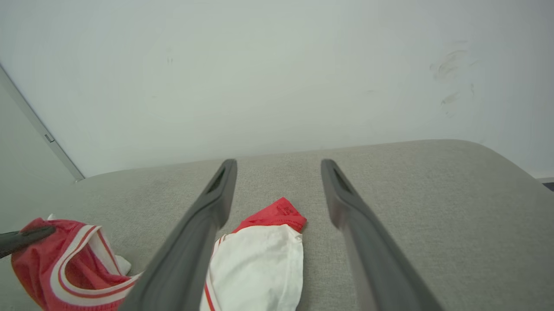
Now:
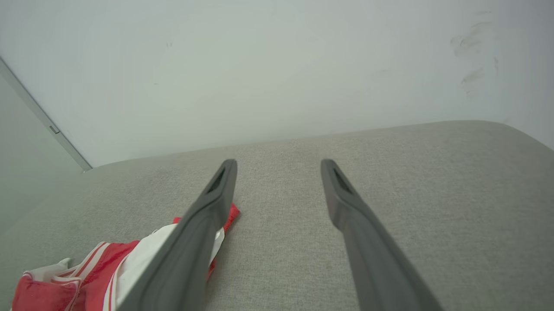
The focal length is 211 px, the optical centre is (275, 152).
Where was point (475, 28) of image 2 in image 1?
[451, 55]
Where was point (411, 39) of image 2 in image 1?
[394, 64]
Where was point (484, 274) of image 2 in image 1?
[453, 277]
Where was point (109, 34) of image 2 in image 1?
[112, 49]
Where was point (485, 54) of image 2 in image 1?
[462, 79]
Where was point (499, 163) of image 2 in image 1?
[470, 179]
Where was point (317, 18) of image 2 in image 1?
[309, 43]
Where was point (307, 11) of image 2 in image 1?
[300, 37]
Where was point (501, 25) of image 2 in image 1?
[475, 53]
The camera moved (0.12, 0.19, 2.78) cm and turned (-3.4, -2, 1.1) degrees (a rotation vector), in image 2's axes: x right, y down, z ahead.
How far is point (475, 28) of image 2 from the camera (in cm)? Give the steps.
Match in image 1: (451, 55)
Lens distortion: too large to triangulate
Estimated depth: about 44.3 cm
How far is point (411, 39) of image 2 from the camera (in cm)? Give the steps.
Match in image 1: (394, 64)
Lens distortion: small
Corrected for the turn = (394, 64) rotated by (3.4, 2, -1.1) degrees = (405, 44)
Parallax in x = 405 - 411 = -6 px, too small to triangulate
Estimated depth: about 47.7 cm
